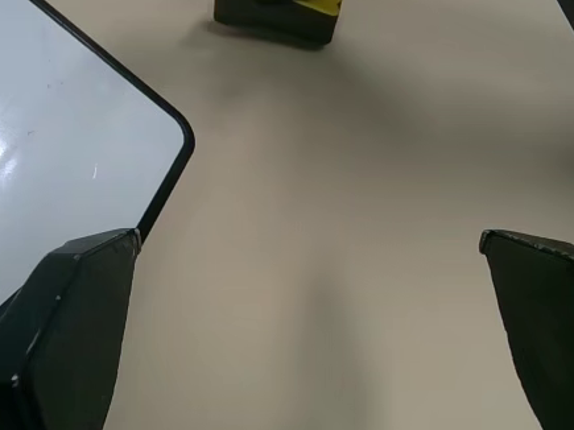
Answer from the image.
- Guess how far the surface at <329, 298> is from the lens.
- roughly 7.4in
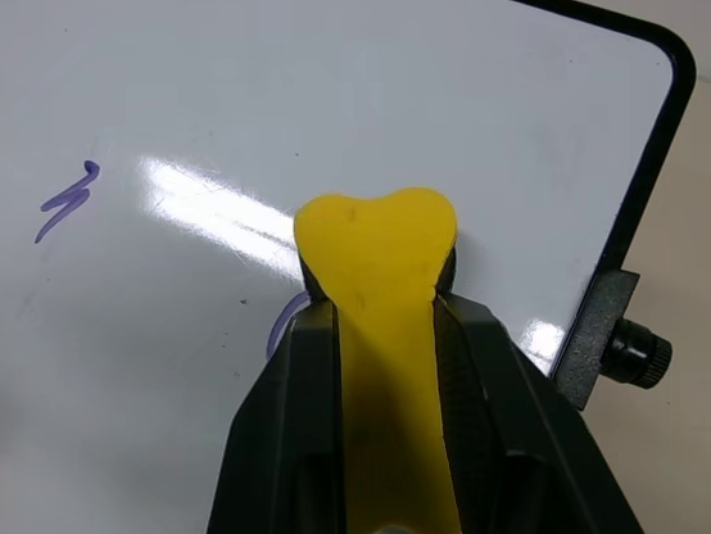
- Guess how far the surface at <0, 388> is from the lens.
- roughly 5.2in
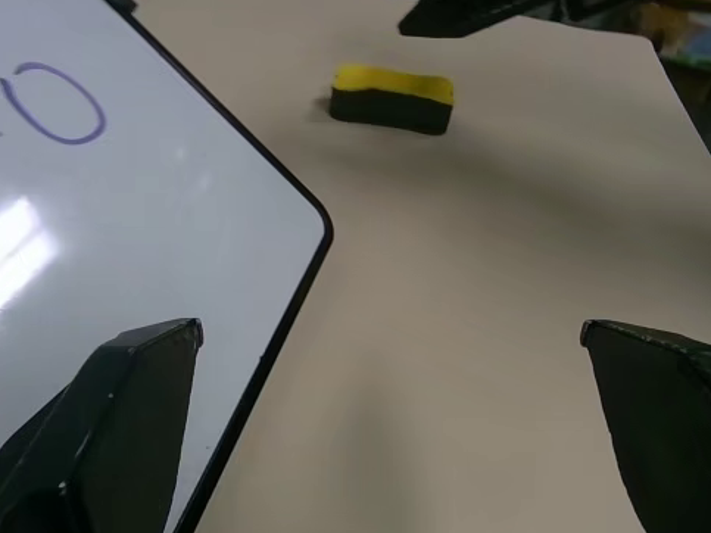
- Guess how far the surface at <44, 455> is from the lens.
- roughly 2.4in
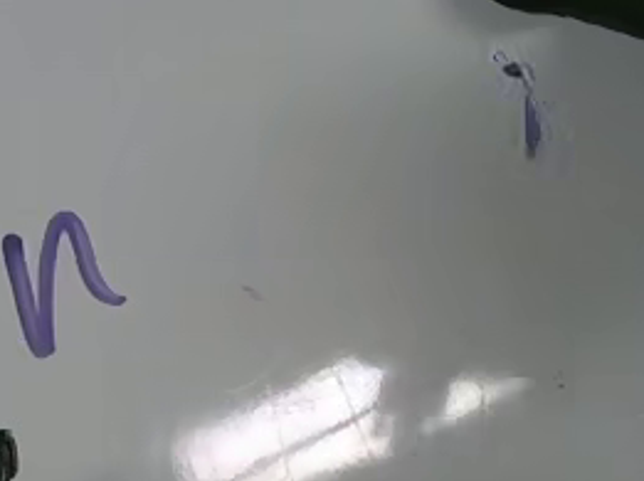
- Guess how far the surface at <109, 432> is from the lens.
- roughly 5.3in
